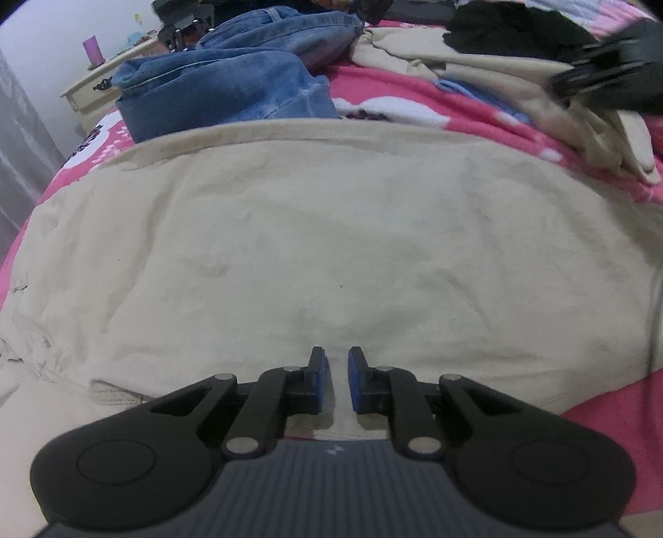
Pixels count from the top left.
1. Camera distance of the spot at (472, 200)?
The camera's distance to the spot at (472, 200) comes out to 19 cm.
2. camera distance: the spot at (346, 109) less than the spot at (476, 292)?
No
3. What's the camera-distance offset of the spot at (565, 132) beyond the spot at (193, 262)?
From the viewpoint, the spot at (565, 132) is farther than the spot at (193, 262) by approximately 3 cm.
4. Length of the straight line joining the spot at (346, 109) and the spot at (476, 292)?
Between the spot at (346, 109) and the spot at (476, 292), the distance is 23 cm.
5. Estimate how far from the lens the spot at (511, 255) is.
The distance from the camera to the spot at (511, 255) is 17 cm.
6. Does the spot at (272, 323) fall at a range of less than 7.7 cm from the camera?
No
